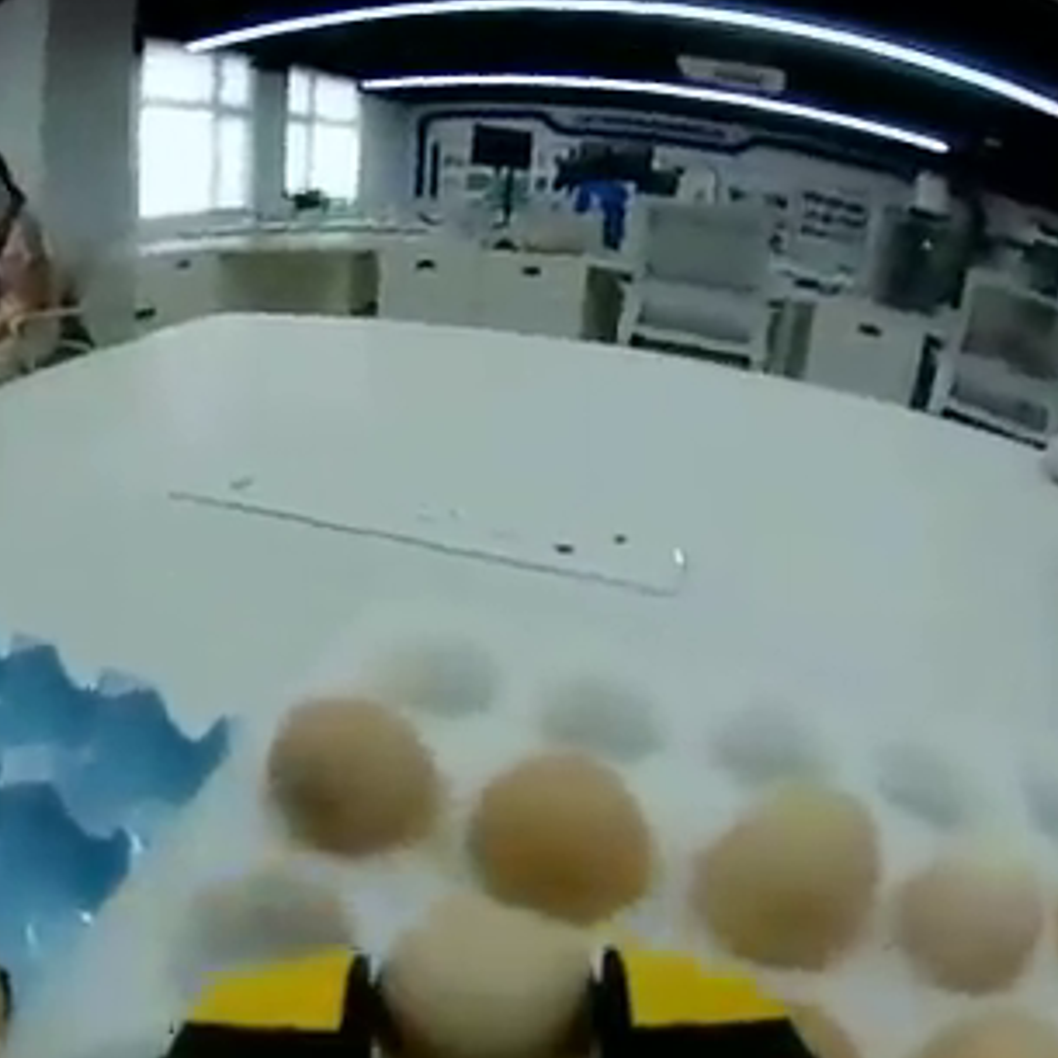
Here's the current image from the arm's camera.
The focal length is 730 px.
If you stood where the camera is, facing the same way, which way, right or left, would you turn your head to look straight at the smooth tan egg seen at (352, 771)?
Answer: left
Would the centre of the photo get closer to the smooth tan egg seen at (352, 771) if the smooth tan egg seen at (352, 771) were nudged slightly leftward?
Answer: no
